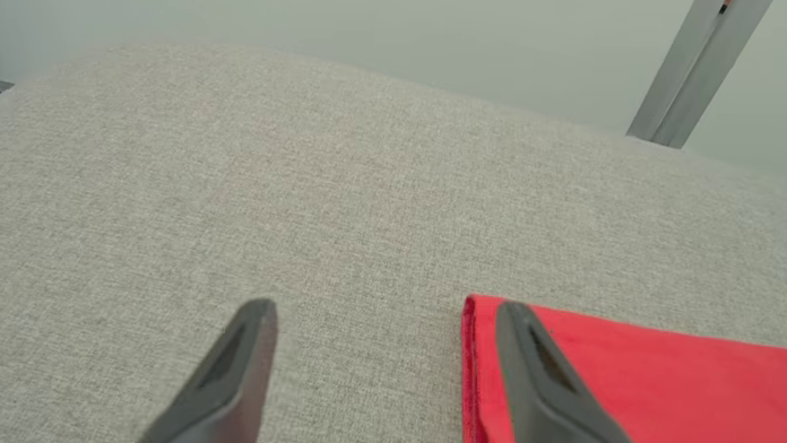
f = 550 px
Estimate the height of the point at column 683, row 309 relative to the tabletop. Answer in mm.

0

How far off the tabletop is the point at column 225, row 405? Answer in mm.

112

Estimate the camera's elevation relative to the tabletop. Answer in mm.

183

